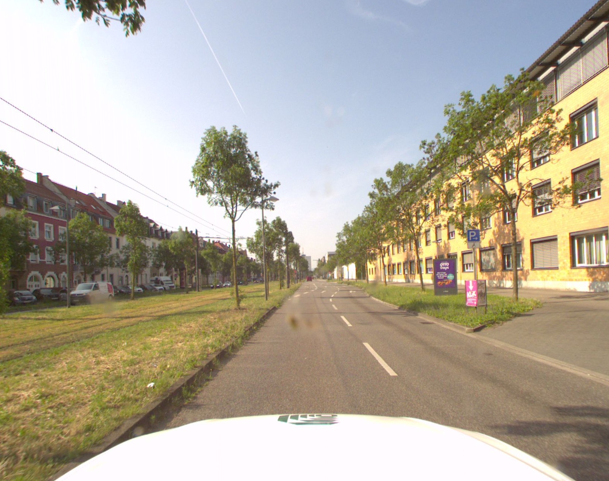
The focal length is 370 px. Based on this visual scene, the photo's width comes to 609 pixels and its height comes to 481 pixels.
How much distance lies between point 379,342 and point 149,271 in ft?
260

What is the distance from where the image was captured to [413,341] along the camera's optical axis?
8525mm

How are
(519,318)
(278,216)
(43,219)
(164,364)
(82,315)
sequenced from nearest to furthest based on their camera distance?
(164,364) < (519,318) < (82,315) < (278,216) < (43,219)

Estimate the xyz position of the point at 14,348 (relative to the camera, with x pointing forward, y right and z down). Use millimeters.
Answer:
(8993, -7387, 2716)

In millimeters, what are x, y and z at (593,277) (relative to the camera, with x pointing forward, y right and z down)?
(19636, 15476, 1992)

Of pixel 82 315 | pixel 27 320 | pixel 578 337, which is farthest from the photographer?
pixel 82 315

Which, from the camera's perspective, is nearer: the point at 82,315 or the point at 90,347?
the point at 90,347

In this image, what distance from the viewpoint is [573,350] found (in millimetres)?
6992

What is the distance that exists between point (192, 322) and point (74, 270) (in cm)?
5108

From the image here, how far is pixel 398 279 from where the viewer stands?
61592 millimetres

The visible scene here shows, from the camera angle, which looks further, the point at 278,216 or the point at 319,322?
the point at 278,216

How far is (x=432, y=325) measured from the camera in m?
11.4

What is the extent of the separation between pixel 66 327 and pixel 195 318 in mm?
4639

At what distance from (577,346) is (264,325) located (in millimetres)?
8259

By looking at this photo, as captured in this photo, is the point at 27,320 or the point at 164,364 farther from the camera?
the point at 27,320

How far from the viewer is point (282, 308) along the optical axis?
1869 cm

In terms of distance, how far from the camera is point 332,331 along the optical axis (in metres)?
10.3

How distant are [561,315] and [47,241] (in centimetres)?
5690

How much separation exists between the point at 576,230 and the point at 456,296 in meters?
7.62

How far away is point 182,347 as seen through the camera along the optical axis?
771cm

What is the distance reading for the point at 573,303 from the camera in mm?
14399

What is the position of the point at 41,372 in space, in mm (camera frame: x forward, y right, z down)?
(6154, -4609, 2270)

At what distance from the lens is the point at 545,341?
26.2ft
